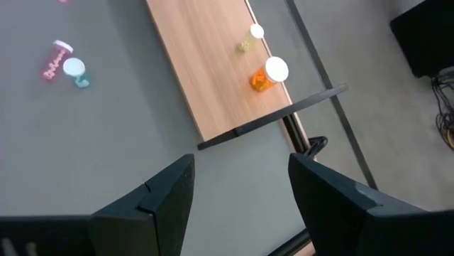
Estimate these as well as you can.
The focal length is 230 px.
- The orange bottle @ x=272, y=74, left of the hand or right of it? Return JSON.
- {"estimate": "right"}
- Sideways, where's the pink bottle @ x=62, y=49 compared to the fingertips (inches)? A rough figure will do. Return JSON. Count right as positive.
- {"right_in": -11}
- the depth at the pink bottle @ x=62, y=49 (inches)? A rough figure will do. Return JSON.
- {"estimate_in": 15}
- Along the approach direction, how far must the gripper still advance to reach the orange bottle @ x=272, y=74 (inches)? A rough figure will do. Return JSON.
- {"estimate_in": 12}
